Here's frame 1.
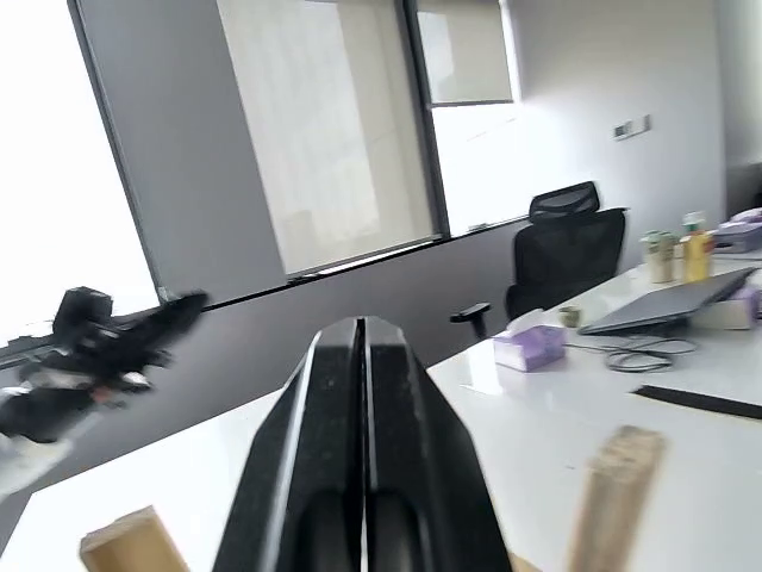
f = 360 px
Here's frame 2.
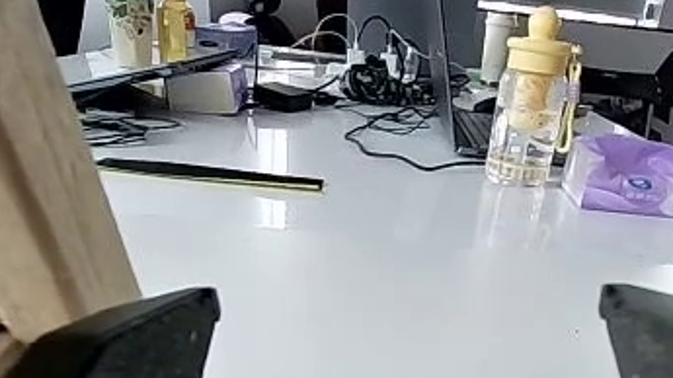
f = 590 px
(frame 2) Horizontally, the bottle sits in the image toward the right.
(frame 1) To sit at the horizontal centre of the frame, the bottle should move left.
